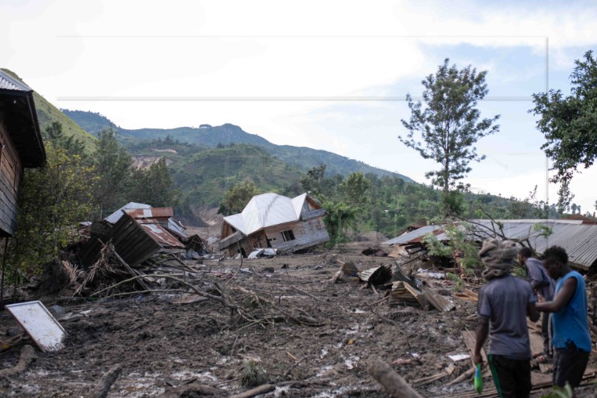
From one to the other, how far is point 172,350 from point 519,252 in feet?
18.4

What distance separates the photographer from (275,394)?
5650mm

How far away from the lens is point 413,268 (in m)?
19.0

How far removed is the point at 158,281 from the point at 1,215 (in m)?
5.14

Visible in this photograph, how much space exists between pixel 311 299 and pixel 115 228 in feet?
20.9

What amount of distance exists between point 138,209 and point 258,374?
32.7 meters

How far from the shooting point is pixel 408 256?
22.7 m

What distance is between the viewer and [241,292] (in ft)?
38.7

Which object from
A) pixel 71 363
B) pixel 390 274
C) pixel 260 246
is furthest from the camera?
pixel 260 246

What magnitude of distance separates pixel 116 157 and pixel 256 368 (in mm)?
48448

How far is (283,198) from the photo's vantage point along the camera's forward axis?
1501 inches

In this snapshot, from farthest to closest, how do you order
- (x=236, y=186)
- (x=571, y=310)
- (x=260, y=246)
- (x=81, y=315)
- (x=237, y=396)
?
(x=236, y=186) → (x=260, y=246) → (x=81, y=315) → (x=237, y=396) → (x=571, y=310)

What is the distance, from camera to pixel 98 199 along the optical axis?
139 ft

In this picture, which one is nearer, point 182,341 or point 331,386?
point 331,386

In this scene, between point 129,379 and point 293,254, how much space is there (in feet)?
91.0

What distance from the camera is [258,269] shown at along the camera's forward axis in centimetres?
2187

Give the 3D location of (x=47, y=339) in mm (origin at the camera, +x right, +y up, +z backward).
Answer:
(-4278, -2393, -8046)

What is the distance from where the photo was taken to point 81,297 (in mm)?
11921

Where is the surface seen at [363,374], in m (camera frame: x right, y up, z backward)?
(0.86, -2.33, -6.29)

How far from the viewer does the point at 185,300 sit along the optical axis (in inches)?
459

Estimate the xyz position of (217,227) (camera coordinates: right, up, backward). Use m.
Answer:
(-11.52, -4.05, -66.77)

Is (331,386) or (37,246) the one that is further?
(37,246)

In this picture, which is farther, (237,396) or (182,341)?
(182,341)
